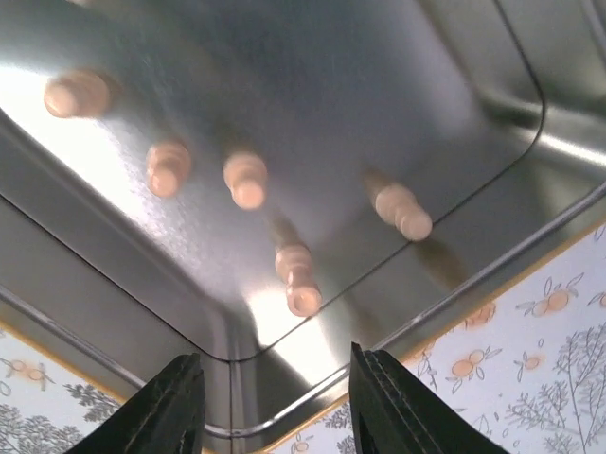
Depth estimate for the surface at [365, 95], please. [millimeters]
about 154 mm
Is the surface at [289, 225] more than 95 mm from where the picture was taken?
yes
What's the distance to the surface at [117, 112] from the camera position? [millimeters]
about 139 mm
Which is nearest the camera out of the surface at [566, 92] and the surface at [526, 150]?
the surface at [566, 92]
